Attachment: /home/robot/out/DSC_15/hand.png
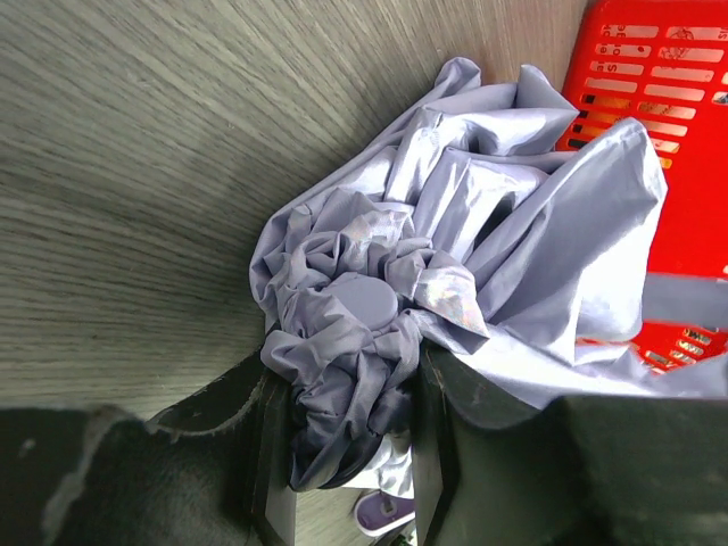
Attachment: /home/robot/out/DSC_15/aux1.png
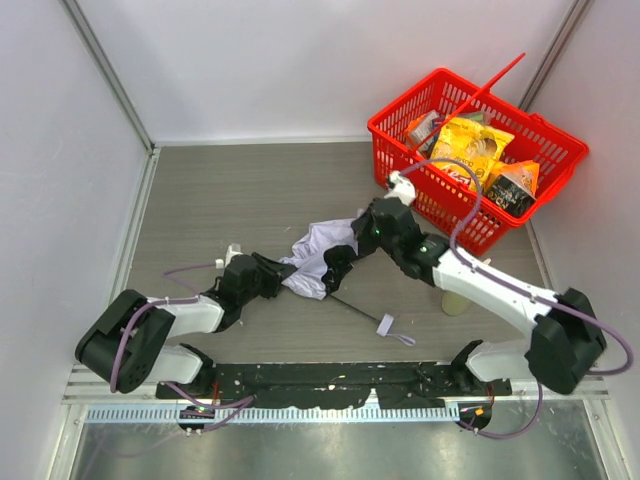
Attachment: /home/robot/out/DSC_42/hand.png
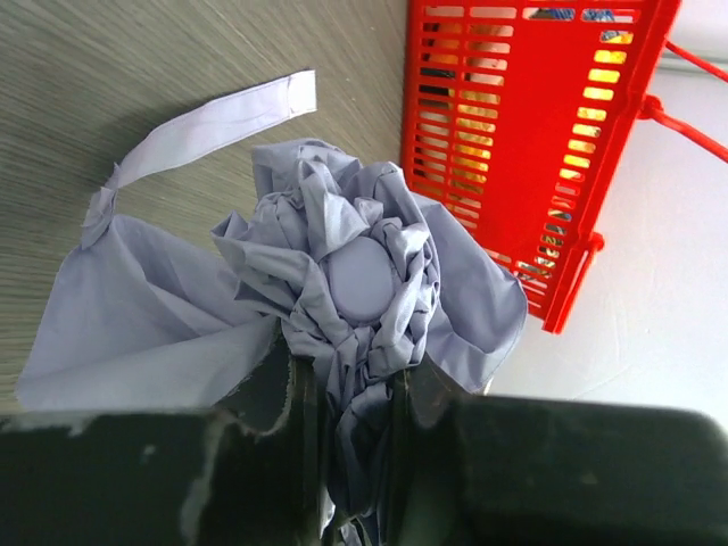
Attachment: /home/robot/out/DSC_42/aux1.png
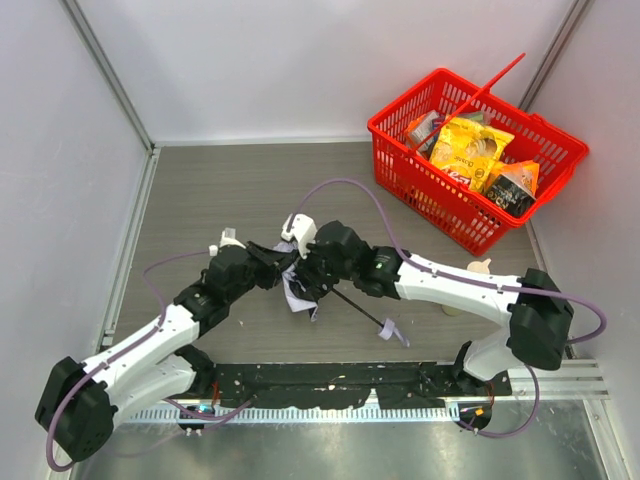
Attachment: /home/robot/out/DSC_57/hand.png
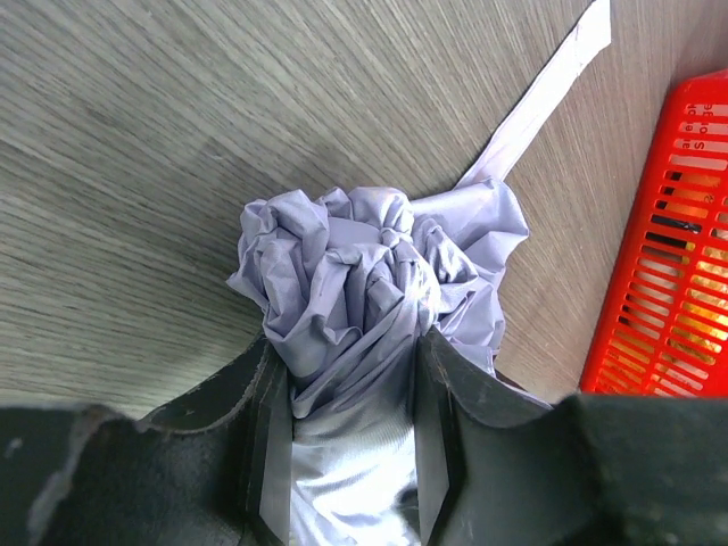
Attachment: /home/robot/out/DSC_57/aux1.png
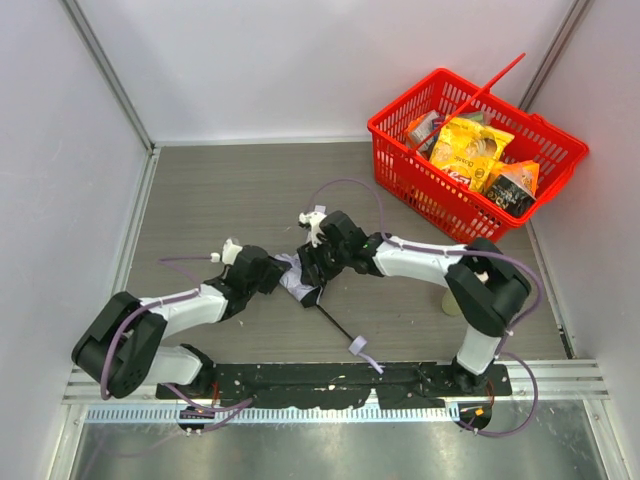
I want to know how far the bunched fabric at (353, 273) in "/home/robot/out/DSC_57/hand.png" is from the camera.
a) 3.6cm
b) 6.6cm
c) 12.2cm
c
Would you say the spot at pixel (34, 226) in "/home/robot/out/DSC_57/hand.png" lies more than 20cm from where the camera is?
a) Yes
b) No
b
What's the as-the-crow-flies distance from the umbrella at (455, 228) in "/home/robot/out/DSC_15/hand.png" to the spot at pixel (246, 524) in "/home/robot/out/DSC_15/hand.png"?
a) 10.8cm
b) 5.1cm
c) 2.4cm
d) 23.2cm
a
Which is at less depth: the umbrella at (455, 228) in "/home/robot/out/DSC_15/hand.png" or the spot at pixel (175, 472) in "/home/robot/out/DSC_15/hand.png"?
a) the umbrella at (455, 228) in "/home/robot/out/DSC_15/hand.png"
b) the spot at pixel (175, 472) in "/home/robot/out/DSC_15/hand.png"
b
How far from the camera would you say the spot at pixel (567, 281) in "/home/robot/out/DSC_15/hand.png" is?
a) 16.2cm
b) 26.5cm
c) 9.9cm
a
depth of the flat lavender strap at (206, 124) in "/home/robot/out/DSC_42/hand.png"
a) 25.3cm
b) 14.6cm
a
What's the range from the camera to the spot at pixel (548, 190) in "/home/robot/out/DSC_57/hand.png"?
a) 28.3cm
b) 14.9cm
a
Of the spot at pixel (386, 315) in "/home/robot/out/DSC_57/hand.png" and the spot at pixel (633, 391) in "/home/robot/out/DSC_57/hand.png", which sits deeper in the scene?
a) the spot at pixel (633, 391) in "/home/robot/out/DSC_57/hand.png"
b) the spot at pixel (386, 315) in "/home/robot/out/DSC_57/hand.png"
a
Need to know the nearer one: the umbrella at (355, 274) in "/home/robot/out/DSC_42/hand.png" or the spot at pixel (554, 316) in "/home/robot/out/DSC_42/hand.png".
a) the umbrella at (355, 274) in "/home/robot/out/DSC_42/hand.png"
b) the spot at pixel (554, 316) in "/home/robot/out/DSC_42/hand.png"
a
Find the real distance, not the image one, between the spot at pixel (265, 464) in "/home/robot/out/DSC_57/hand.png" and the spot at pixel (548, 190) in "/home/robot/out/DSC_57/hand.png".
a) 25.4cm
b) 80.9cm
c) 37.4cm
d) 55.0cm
a
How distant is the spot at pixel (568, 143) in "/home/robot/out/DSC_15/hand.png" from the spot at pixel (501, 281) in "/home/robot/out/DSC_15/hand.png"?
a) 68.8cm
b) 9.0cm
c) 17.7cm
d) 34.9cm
d
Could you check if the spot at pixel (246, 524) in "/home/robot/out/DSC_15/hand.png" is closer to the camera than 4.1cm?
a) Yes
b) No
b
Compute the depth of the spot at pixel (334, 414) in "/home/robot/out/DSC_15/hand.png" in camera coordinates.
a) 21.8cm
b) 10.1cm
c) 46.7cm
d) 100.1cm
b
